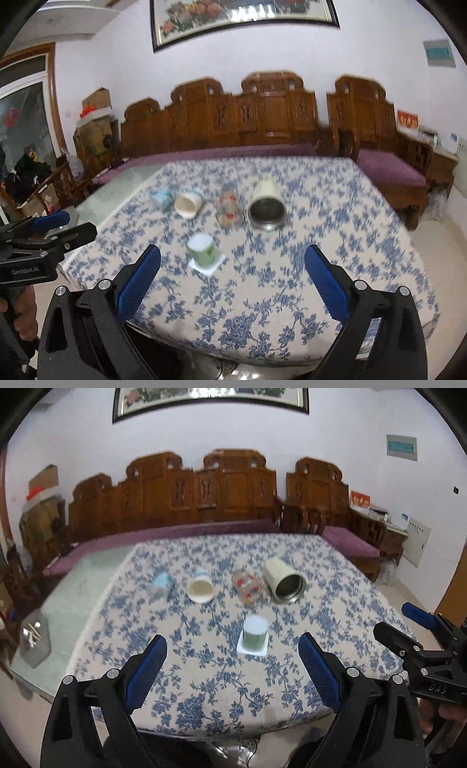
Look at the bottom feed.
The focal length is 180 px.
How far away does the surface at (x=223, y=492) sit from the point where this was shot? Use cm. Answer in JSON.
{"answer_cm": 133.8}
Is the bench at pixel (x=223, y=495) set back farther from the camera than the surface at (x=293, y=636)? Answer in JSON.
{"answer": true}
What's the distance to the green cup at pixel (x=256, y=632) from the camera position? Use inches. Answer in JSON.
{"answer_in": 12.6}
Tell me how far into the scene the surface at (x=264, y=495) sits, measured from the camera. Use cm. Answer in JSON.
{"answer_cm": 137.3}
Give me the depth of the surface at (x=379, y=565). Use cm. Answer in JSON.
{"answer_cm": 112.4}
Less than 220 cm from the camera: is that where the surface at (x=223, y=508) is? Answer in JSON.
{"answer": true}
